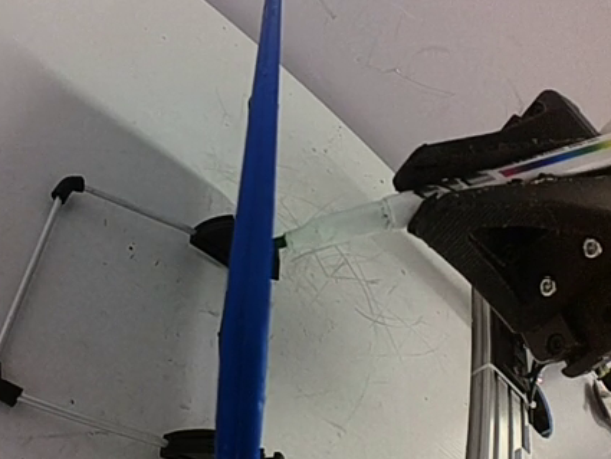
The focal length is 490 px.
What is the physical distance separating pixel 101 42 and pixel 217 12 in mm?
317

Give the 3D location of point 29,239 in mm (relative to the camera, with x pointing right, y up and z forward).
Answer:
(-164, -6, 260)

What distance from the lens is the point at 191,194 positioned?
0.391 meters

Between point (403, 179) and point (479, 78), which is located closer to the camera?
point (403, 179)

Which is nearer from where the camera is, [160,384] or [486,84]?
[160,384]

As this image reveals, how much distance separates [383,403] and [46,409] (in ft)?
0.895

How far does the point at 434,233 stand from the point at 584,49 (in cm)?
66.8

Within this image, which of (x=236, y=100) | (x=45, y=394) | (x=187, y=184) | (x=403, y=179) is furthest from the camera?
(x=236, y=100)

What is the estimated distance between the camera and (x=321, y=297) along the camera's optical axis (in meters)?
0.424

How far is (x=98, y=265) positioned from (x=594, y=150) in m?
0.270

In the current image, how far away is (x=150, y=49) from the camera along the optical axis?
0.497 metres

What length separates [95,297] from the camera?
0.270 meters

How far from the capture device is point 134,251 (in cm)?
31.4

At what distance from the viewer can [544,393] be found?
0.638m

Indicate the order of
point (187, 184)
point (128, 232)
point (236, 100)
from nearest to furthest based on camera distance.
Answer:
point (128, 232)
point (187, 184)
point (236, 100)

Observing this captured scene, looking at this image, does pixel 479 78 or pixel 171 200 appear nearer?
pixel 171 200

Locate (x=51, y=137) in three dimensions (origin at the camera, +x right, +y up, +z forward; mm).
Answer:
(-185, 69, 320)

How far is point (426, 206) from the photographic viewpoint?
5.19 inches

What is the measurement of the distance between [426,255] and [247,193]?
0.583 m

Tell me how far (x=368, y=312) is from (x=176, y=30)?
16.33 inches

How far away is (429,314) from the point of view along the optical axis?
1.777 ft

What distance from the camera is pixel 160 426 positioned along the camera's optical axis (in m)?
0.247

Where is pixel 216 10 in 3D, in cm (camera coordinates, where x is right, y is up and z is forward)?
(-13.4, 34.6, 71.2)
